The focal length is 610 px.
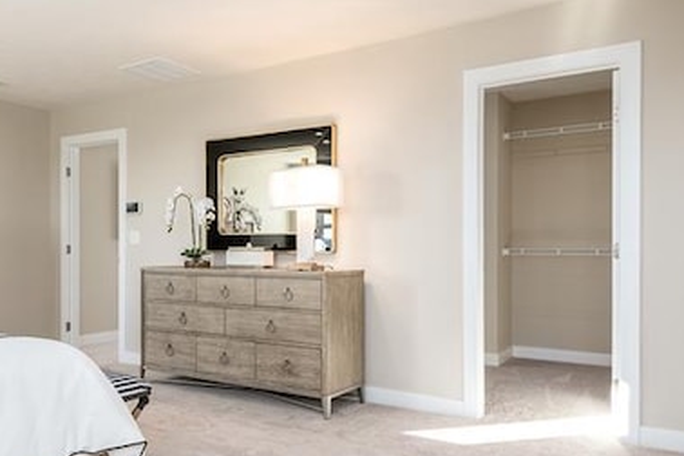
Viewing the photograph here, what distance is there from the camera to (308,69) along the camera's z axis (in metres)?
4.43

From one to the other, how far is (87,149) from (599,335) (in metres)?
5.35

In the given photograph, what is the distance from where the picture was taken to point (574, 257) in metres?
5.80

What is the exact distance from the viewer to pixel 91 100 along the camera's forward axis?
219 inches

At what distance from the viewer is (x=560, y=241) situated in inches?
229

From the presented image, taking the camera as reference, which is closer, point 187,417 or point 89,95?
point 187,417

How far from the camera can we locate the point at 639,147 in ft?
10.9

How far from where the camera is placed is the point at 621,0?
3409 millimetres

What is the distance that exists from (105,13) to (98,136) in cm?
222

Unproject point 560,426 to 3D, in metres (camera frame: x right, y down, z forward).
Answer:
(1.24, 1.14, 3.57)

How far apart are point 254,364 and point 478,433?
56.6 inches

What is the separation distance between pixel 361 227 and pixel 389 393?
112cm

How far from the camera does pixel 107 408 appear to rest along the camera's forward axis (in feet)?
5.97

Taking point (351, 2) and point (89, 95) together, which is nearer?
point (351, 2)

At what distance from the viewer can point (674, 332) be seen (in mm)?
3217

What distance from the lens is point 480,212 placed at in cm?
377

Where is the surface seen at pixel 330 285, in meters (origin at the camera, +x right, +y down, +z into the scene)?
(-0.08, 0.35, 3.72)

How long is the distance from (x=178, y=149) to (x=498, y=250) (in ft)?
9.76

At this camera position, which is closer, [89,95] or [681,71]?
[681,71]

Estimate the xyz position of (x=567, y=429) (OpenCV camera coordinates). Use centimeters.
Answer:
(126, 114, 350)

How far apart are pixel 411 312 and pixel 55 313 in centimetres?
379

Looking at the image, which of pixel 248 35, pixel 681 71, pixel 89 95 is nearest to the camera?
pixel 681 71

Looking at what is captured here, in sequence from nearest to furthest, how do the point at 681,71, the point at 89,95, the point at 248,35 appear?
the point at 681,71, the point at 248,35, the point at 89,95
